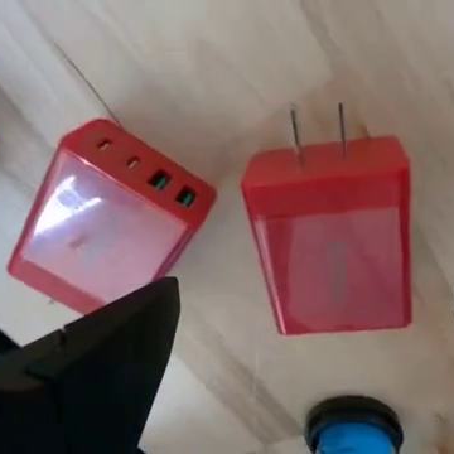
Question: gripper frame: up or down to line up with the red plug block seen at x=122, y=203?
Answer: up

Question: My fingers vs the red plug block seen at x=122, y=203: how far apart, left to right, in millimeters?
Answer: left 57mm

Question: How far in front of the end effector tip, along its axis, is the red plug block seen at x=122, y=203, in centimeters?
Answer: about 1.6cm

